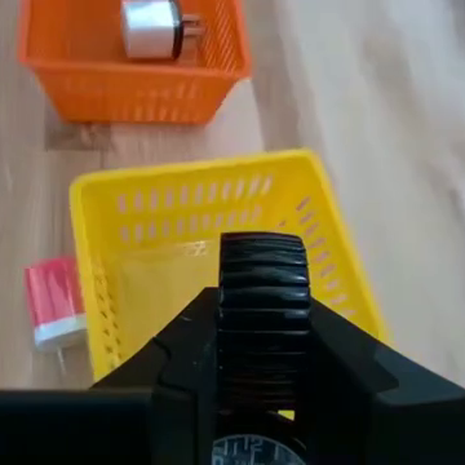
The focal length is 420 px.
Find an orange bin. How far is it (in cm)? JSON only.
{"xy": [134, 100], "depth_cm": 22.7}
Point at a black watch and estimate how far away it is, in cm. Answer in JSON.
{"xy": [261, 291], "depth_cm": 9.2}
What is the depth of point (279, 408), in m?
0.089
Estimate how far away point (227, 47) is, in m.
0.233
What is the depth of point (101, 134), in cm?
24.8
